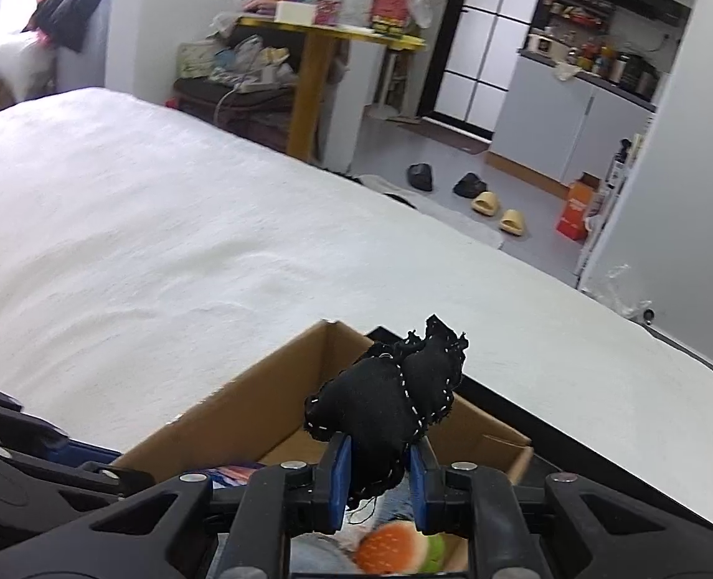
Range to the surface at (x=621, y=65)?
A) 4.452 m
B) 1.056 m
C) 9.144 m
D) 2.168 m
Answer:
D
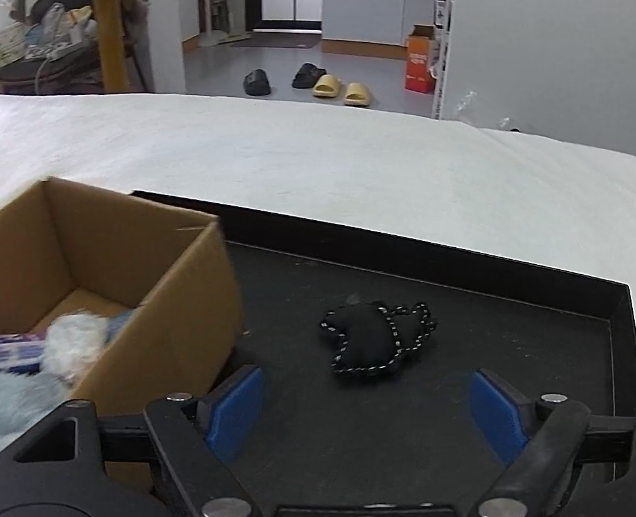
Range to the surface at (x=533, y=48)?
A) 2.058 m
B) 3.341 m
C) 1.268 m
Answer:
C
